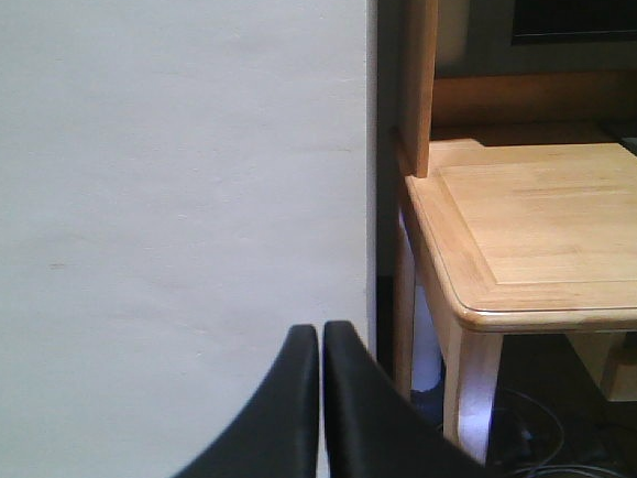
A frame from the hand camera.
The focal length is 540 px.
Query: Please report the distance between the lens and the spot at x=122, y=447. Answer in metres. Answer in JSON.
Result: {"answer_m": 0.970}
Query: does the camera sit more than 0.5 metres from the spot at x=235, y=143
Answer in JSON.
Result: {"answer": true}
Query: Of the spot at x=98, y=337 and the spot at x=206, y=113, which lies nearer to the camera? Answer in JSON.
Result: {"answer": "spot at x=206, y=113"}
